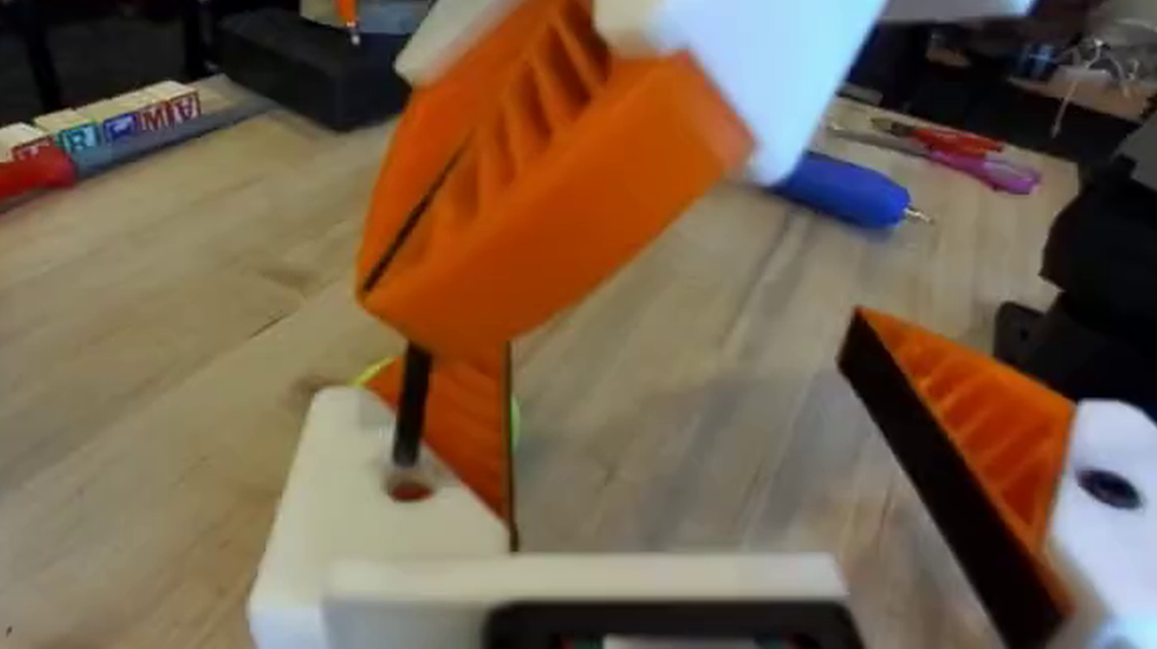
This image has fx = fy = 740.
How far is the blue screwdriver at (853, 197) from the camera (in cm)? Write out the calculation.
True span ≈ 4.4 cm
Edges: (845, 219), (864, 168)
Span in pixels = sqrt((864 - 845)^2 + (219 - 168)^2) = 54 px
Depth = focal length * true span / span in pixels = 740 * 4.4 / 54 = 60.3 cm
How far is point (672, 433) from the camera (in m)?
0.400
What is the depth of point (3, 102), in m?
2.550
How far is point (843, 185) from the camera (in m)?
0.607
